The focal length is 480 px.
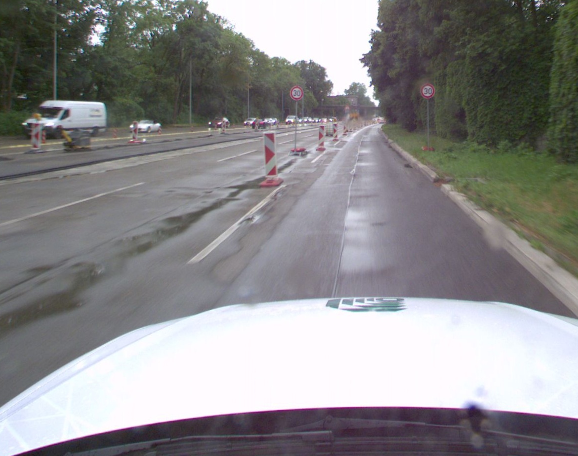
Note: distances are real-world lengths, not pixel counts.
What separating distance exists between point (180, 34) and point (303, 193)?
5332 cm

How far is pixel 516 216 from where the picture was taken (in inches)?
253

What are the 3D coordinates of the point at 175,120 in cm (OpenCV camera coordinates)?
(-1443, -1402, 6396)

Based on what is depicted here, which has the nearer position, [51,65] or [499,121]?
[499,121]

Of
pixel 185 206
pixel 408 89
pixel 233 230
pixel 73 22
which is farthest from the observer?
pixel 73 22

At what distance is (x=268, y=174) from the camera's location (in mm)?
11822

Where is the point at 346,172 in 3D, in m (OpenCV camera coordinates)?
(1.72, -1.57, 13.80)

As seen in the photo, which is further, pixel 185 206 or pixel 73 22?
pixel 73 22

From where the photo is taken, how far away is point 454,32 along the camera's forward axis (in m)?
21.4

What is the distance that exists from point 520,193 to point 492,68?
11.5 meters

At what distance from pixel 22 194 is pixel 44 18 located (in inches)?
1112

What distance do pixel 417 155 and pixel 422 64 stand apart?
775 inches

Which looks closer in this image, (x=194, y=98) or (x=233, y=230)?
(x=233, y=230)

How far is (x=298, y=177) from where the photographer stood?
12.9 m

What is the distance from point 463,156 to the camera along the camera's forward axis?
51.7ft

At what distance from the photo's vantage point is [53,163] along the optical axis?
1692 centimetres

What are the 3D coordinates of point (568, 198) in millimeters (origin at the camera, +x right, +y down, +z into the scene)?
(4221, -388, 6787)

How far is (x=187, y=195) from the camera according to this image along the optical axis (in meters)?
10.3

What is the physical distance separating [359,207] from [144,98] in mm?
52925

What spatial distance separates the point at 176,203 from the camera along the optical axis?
30.9 feet

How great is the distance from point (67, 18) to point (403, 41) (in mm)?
27920

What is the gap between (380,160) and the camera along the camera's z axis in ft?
57.1

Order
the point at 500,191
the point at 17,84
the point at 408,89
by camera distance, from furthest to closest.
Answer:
1. the point at 17,84
2. the point at 408,89
3. the point at 500,191
